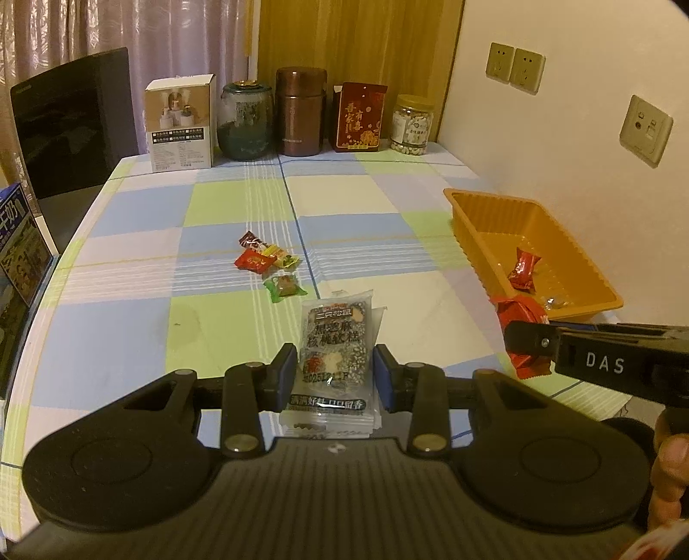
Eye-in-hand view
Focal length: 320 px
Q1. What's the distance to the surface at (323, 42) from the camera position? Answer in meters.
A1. 0.609 m.

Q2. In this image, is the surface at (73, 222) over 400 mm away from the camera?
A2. Yes.

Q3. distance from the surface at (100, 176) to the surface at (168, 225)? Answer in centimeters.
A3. 50.3 cm.

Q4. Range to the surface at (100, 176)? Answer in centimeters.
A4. 70.2 cm.

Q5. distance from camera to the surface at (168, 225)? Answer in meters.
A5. 0.459 m.

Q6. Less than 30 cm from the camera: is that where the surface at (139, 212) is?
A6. No.

